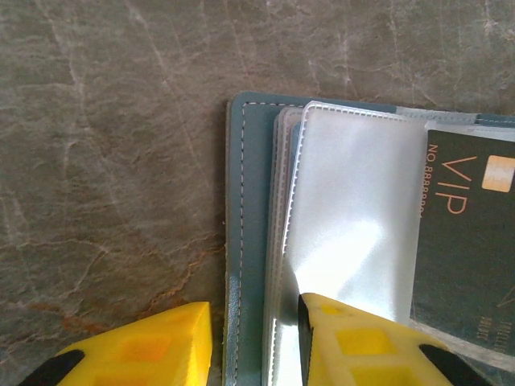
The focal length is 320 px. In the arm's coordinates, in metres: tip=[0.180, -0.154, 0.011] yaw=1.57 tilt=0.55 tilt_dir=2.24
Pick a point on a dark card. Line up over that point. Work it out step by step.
Dark card: at (467, 234)
Going straight down, the gripper lands at: (257, 310)
Offset right in the image ≈ 0.069 m
Offset up in the image ≈ 0.018 m
Image right, in the arm's axes = (cos(yaw), sin(yaw)) = (cos(1.57), sin(1.57)) = (0.001, 1.000)
Image up, in the arm's axes = (-sin(yaw), cos(yaw)) = (-1.000, 0.001)
Move = offset right * image right + offset up * image up = 0.069 * (0.001, 1.000) + 0.018 * (-1.000, 0.001) = (-0.018, 0.069) m
Goal = tip + move = (0.180, -0.154) + (-0.018, 0.069) = (0.162, -0.085) m
Distance to move = sqrt((-0.018)^2 + 0.069^2) = 0.071 m
Already lined up (within 0.02 m)? 0.071 >= 0.02, so no
